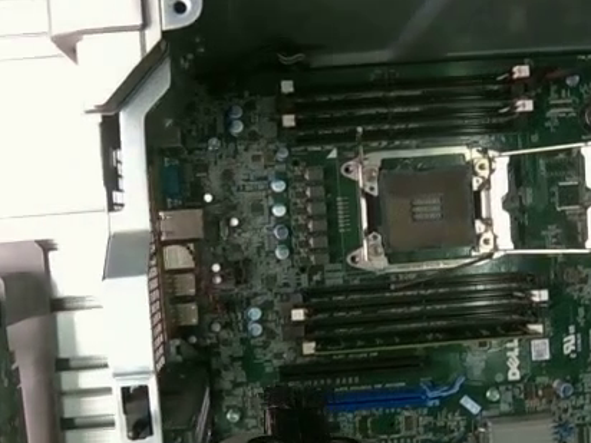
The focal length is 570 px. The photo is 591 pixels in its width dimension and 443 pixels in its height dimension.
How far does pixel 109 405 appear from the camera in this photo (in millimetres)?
365

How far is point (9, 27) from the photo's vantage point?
1.177 ft

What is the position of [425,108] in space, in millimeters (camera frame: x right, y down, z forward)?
(81, -71, 360)

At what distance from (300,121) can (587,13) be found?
0.162m

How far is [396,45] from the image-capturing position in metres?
0.333

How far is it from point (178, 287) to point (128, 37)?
16.8 cm

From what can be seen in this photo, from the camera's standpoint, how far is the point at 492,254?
361mm

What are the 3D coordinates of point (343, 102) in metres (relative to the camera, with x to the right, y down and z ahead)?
(0.029, -0.074, 0.354)

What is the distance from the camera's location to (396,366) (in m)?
0.358

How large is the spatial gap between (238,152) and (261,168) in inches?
0.68

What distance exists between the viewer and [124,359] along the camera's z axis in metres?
0.199

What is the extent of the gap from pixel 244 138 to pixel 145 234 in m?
0.152

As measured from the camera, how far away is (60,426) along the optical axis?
1.190 feet

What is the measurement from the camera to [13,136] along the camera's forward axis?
0.360m

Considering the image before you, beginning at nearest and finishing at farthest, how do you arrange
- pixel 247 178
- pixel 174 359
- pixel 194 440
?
pixel 194 440
pixel 174 359
pixel 247 178

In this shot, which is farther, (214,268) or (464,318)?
(464,318)

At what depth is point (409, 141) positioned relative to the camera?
0.360 m

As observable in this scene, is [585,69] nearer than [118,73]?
No

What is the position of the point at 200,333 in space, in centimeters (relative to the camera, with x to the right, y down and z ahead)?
(-5.9, 7.0, 34.6)

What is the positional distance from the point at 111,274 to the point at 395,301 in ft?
0.674

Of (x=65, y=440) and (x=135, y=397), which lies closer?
(x=135, y=397)

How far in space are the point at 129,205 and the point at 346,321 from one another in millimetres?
181

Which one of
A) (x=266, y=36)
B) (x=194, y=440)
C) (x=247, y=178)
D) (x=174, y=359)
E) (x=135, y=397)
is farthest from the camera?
(x=247, y=178)
